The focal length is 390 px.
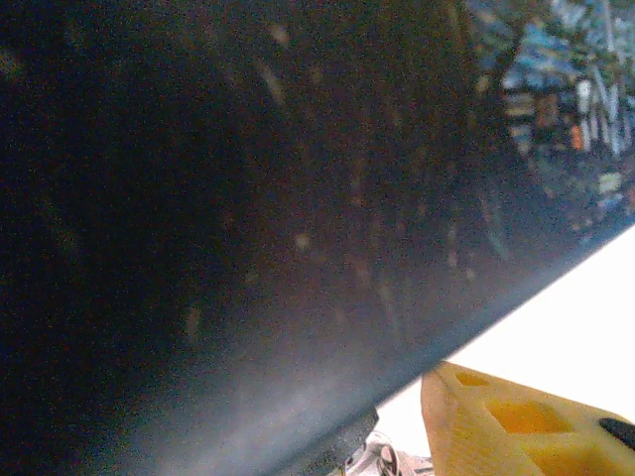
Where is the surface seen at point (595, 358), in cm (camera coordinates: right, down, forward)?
(17.0, 7.4, 23.6)

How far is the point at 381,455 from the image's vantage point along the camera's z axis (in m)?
0.129

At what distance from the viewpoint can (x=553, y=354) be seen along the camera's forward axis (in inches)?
8.11

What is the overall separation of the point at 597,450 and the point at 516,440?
0.038 feet

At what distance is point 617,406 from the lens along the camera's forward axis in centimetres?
25.1

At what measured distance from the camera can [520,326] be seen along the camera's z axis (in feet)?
0.609

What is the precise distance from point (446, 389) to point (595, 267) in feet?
0.715

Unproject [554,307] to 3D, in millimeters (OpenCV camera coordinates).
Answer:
(127, 38, 207)

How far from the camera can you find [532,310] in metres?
0.193

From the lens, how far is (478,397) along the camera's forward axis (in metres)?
0.071

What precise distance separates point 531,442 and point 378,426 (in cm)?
7.8

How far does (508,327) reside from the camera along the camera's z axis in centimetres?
18.0

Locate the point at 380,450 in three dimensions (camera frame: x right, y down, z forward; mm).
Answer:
(21, 71, 128)

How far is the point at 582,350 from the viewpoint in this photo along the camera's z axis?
0.746 ft

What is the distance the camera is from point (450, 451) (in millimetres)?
74
